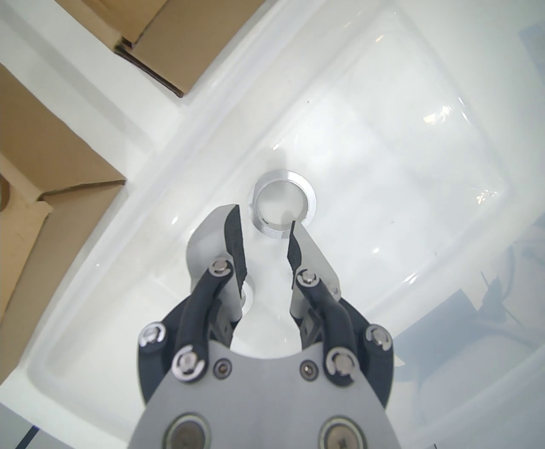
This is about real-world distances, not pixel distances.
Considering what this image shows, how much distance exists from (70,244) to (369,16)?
0.264m

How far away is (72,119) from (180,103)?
0.086 m

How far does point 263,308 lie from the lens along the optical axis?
18.9 cm

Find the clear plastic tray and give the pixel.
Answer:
[383, 148]

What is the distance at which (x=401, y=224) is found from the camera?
0.164 meters

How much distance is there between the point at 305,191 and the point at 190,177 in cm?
8.9

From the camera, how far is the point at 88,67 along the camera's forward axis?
13.0 cm

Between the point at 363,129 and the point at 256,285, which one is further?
the point at 256,285

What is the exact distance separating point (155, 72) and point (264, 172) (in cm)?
8.6

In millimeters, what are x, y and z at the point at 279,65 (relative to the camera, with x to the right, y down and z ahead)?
(9, -108, 132)

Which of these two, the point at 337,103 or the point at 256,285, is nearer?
the point at 337,103

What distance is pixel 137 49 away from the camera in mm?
76

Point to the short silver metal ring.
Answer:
(266, 228)

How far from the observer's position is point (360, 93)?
13.6 centimetres

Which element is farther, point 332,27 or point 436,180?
point 436,180

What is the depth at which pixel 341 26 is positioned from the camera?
124mm

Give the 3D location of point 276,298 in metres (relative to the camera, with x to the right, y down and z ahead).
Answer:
(0.010, 0.065, 0.186)

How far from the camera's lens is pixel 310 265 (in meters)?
0.096

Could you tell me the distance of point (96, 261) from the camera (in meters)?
0.175
